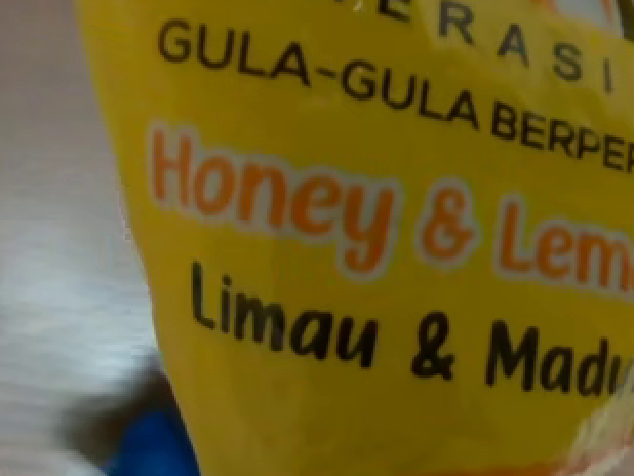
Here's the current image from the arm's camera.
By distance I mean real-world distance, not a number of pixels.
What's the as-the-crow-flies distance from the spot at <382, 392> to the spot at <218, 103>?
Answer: 3.2 centimetres
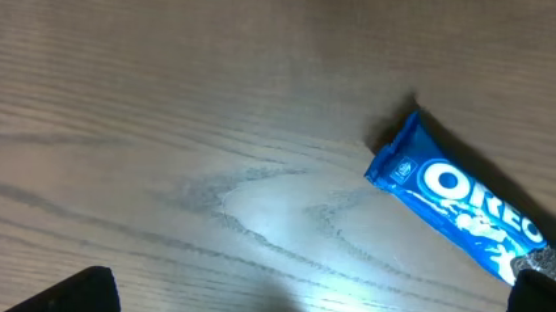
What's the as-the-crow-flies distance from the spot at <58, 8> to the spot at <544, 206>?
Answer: 37.9 centimetres
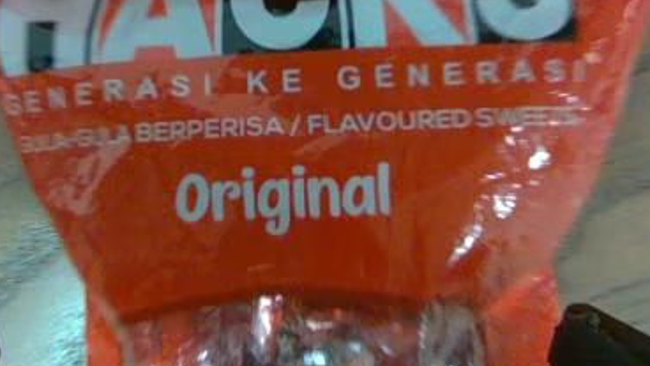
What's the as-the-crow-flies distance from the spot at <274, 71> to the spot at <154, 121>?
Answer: 1.9 centimetres
